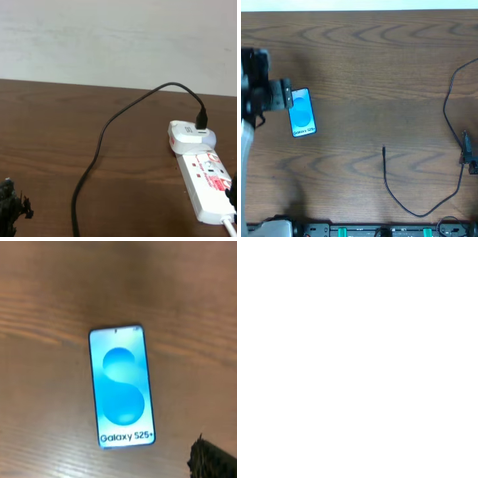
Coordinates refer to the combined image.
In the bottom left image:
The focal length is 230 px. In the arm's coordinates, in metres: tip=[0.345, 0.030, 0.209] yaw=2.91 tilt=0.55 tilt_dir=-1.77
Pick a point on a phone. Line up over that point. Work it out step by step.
Phone: pixel (123, 389)
Spot straight below the gripper: (95, 409)
Error right in the image ~ 0.037 m
Error up in the image ~ 0.027 m
Image right, in the arm's axes = (cos(yaw), sin(yaw)) = (cos(2.91), sin(2.91)) = (-0.973, 0.230)
Image up, in the arm's axes = (-sin(yaw), cos(yaw)) = (-0.230, -0.973)
Move = error right * image right + error up * image up = 0.037 * (-0.973, 0.230) + 0.027 * (-0.230, -0.973) = (-0.042, -0.018) m
Target = tip + move = (0.345, 0.030) + (-0.042, -0.018) = (0.303, 0.012) m
Distance to move = sqrt((-0.042)**2 + (-0.018)**2) = 0.046 m
Lined up before moving (within 0.02 m)? 0.046 >= 0.02, so no
